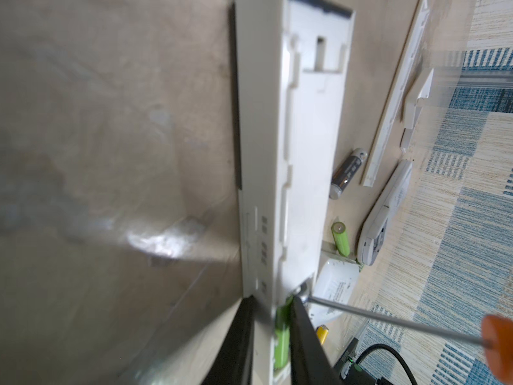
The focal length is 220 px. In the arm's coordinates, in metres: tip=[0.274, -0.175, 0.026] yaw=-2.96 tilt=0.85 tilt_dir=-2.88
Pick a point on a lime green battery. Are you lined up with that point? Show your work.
Lime green battery: pixel (281, 337)
Where the gripper would land if it went straight down: (269, 310)
Offset right in the image: about -0.001 m
Offset up in the image: about -0.006 m
Image right, in the arm's axes = (cos(yaw), sin(yaw)) = (cos(-2.96), sin(-2.96)) = (-0.984, -0.181)
Image up, in the arm's axes = (-sin(yaw), cos(yaw)) = (0.181, -0.984)
Move = offset right * image right + offset up * image up = -0.001 * (-0.984, -0.181) + (-0.006) * (0.181, -0.984) = (0.000, 0.006) m
New position = tip + move = (0.274, -0.175) + (0.000, 0.006) = (0.274, -0.169) m
Distance to move = sqrt(0.000^2 + 0.006^2) = 0.006 m
Lined up (within 0.02 m)? 0.006 < 0.02, so yes
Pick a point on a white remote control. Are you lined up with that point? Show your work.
White remote control: pixel (291, 166)
Where the gripper would land if it went straight down: (269, 310)
Offset right in the image: about 0.002 m
Offset up in the image: about 0.064 m
Image right, in the arm's axes = (cos(yaw), sin(yaw)) = (cos(-2.96), sin(-2.96)) = (-0.984, -0.181)
Image up, in the arm's axes = (-sin(yaw), cos(yaw)) = (0.181, -0.984)
Move = offset right * image right + offset up * image up = 0.002 * (-0.984, -0.181) + 0.064 * (0.181, -0.984) = (0.010, -0.063) m
New position = tip + move = (0.274, -0.175) + (0.010, -0.063) = (0.284, -0.238) m
Distance to move = sqrt(0.010^2 + (-0.063)^2) = 0.064 m
Lined up (within 0.02 m)? 0.064 >= 0.02, so no
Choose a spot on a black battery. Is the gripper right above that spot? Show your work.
Black battery: pixel (347, 173)
Where the gripper would land if it went straight down: (269, 310)
Offset right in the image: about 0.083 m
Offset up in the image: about 0.036 m
Image right, in the arm's axes = (cos(yaw), sin(yaw)) = (cos(-2.96), sin(-2.96)) = (-0.984, -0.181)
Image up, in the arm's axes = (-sin(yaw), cos(yaw)) = (0.181, -0.984)
Move = offset right * image right + offset up * image up = 0.083 * (-0.984, -0.181) + 0.036 * (0.181, -0.984) = (-0.075, -0.050) m
New position = tip + move = (0.274, -0.175) + (-0.075, -0.050) = (0.199, -0.225) m
Distance to move = sqrt((-0.075)^2 + (-0.050)^2) = 0.090 m
Lined up (within 0.02 m)? 0.090 >= 0.02, so no
